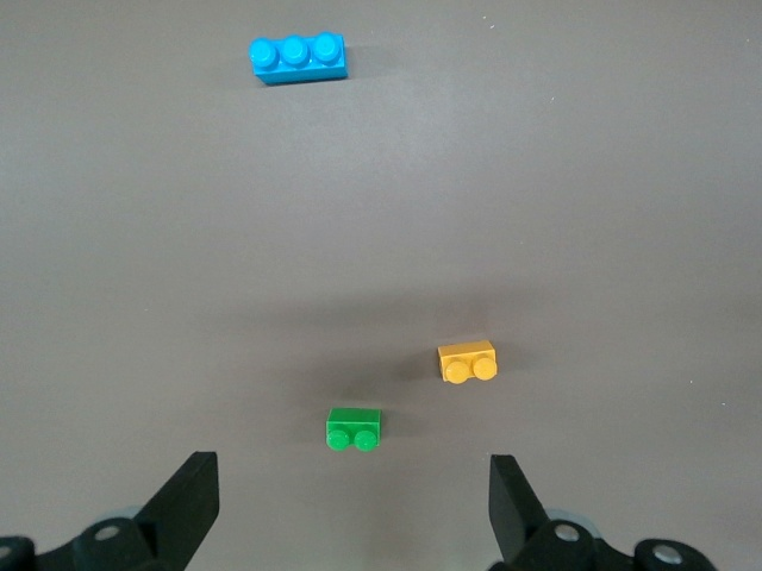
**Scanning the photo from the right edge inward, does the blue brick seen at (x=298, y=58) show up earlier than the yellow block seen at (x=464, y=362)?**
no

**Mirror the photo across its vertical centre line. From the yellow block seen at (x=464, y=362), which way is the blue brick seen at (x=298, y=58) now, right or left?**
right

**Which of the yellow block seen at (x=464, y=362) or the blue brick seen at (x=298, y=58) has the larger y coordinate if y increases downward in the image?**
the yellow block

